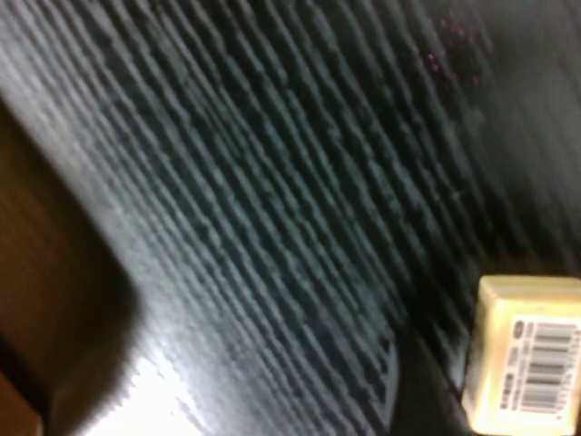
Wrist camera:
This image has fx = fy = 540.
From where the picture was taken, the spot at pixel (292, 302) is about 12 cm away.
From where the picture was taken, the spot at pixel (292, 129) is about 10 cm away.
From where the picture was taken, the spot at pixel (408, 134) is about 10 cm away.
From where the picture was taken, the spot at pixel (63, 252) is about 12 cm away.
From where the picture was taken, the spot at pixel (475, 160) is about 10 cm away.
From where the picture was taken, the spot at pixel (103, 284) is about 12 cm away.
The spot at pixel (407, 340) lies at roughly 11 cm from the camera.
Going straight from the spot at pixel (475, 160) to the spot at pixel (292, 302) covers 5 cm.
